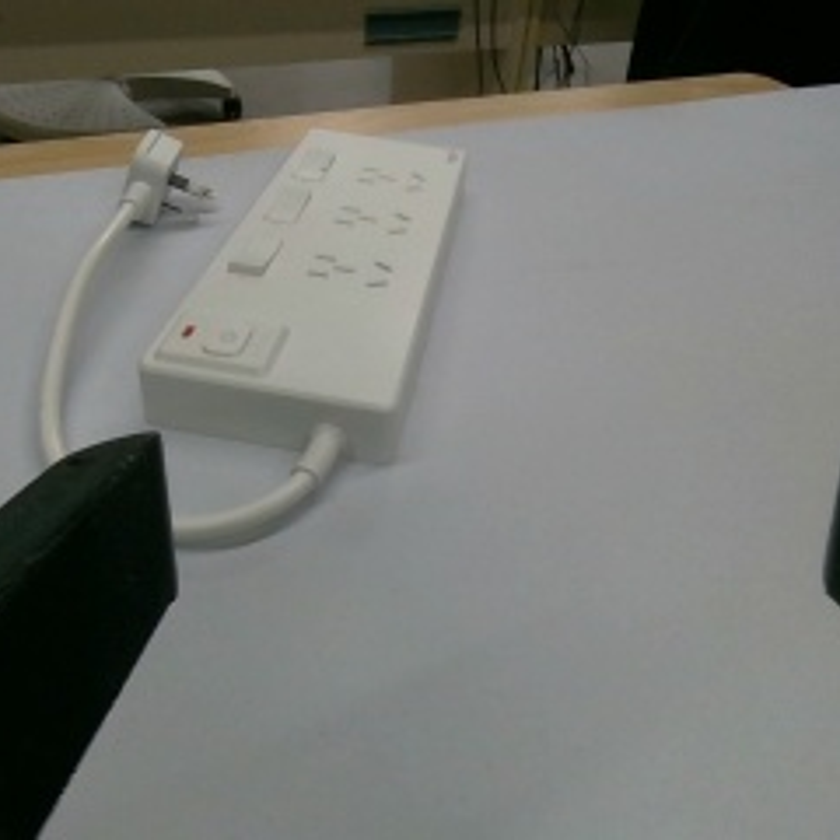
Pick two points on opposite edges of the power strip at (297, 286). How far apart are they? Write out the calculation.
Real size ~ 8.5 cm
Opposite edges: (213, 266), (424, 317)
Size in the image = sqrt((424 - 213)**2 + (317 - 266)**2) = 217 px
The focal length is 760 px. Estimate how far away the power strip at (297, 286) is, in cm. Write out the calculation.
Depth = focal length * real size / size in the image = 760 * 8.5 / 217 = 29.8 cm
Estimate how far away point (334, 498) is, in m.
0.243
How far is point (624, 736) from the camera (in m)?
0.191
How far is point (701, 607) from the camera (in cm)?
22.4
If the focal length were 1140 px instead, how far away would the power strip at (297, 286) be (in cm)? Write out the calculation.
Depth = focal length * real size / size in the image = 1140 * 8.5 / 217 = 44.7 cm
